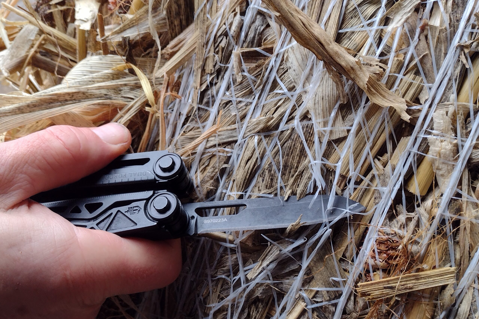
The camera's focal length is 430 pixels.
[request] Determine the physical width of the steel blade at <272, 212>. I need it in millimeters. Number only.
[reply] 13
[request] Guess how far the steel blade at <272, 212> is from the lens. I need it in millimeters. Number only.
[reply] 196
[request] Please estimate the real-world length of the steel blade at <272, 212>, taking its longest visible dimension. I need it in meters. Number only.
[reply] 0.080
